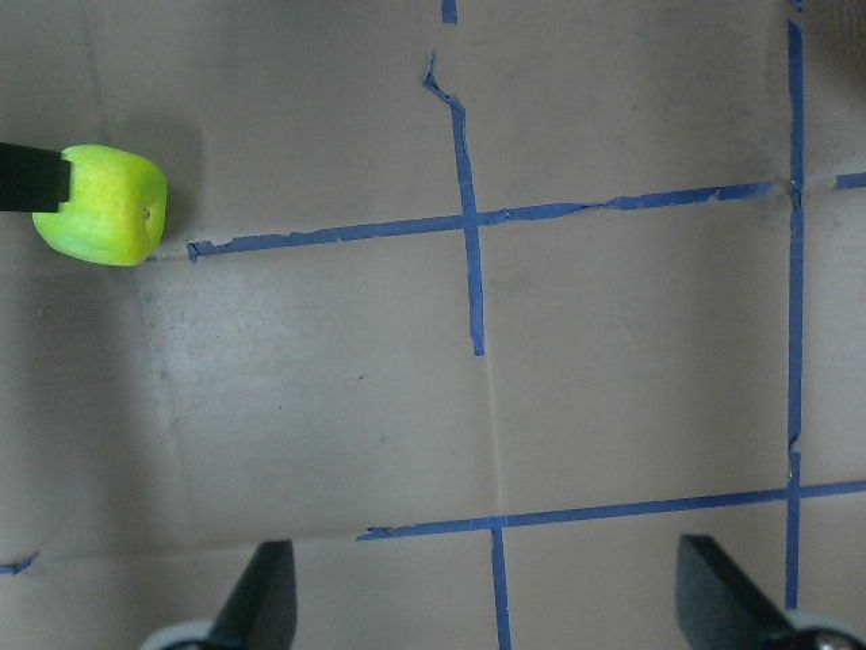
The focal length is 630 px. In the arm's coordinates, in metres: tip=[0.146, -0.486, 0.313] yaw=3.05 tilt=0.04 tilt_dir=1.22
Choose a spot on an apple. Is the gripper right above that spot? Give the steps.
Apple: at (110, 222)
Where the gripper would land: (457, 345)
Error right in the image ≈ -0.216 m
Error up in the image ≈ 0.094 m
Image right, in the arm's axes = (cos(yaw), sin(yaw)) = (cos(3.05), sin(3.05)) = (-0.996, 0.091)
Image up, in the arm's axes = (-sin(yaw), cos(yaw)) = (-0.091, -0.996)
Move = error right × image right + error up × image up = -0.216 × (-0.996, 0.091) + 0.094 × (-0.091, -0.996) = (0.207, -0.113) m
Goal = tip + move = (0.146, -0.486) + (0.207, -0.113) = (0.353, -0.599) m
Distance to move = √(0.207² + (-0.113)²) = 0.236 m
Lined up (within 0.02 m)? 0.236 ≥ 0.02, so no
